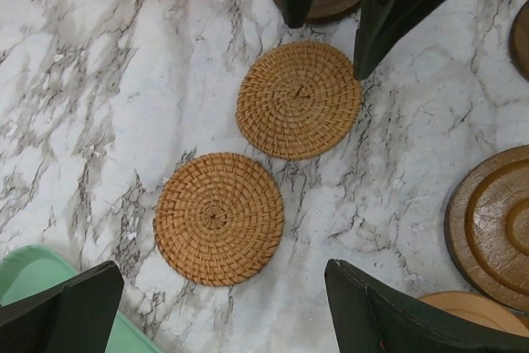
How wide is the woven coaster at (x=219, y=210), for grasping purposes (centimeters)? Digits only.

10.6

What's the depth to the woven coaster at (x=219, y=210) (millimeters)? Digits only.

284

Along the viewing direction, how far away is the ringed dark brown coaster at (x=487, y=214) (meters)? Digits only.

0.234

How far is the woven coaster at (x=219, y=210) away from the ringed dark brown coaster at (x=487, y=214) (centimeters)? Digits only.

18.6

